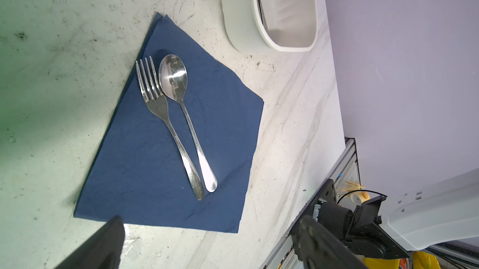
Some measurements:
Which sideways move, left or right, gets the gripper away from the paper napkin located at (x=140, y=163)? right
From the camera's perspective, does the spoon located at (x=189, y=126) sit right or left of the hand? left
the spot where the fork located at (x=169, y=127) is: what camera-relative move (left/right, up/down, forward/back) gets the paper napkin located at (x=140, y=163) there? right: 2.5cm, up: 3.4cm, forward: 1.8cm
